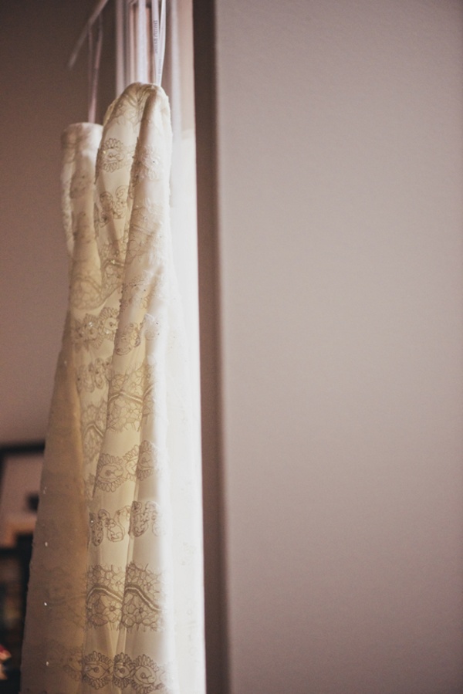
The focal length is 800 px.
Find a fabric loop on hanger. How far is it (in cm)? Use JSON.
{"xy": [94, 68], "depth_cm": 97.6}
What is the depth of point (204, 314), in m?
0.822
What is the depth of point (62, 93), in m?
1.046
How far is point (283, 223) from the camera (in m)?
0.845
